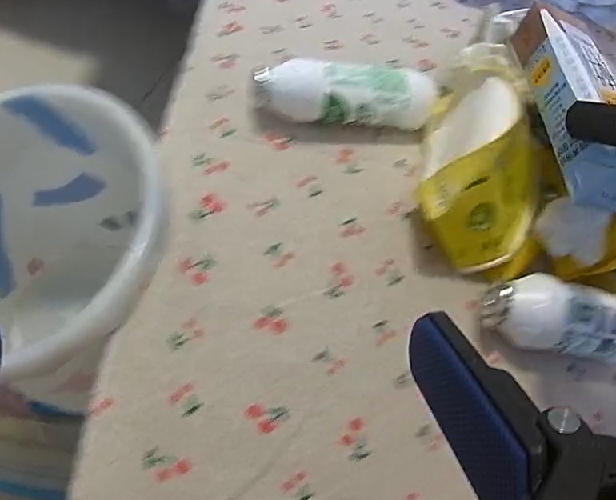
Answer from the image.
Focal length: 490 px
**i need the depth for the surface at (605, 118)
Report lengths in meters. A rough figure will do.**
0.19

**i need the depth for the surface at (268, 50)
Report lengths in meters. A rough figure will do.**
0.32

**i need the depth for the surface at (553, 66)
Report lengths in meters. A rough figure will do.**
0.23

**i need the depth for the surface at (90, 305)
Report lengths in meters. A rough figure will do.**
0.20

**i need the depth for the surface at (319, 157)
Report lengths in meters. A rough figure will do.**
0.29

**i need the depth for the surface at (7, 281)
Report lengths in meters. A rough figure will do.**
0.36

